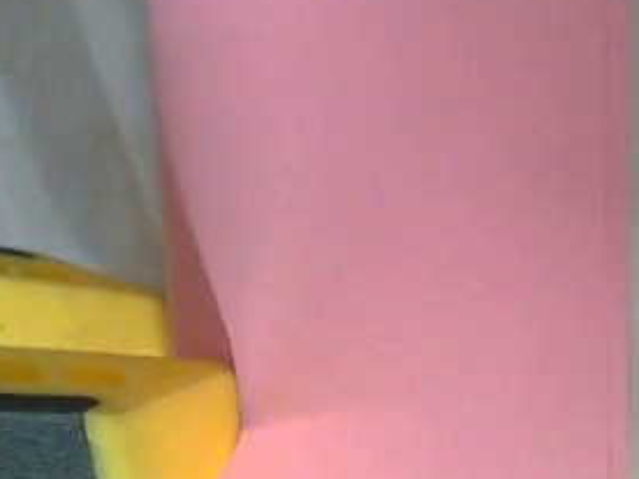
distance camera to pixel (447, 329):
147mm.
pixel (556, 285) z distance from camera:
130mm.
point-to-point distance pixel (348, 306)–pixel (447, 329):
23mm.
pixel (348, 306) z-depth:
164mm.
